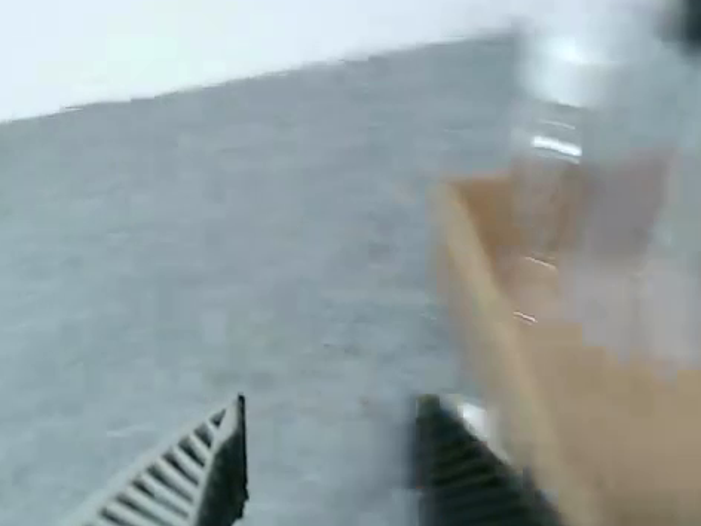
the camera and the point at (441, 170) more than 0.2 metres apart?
Yes
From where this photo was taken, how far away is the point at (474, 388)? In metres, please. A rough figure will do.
Approx. 0.30 metres
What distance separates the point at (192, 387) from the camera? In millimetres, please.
Approx. 311 millimetres
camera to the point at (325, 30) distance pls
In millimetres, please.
Approx. 526 millimetres
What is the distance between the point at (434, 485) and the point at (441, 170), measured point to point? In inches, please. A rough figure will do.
Approx. 13 inches
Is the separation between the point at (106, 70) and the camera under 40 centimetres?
No
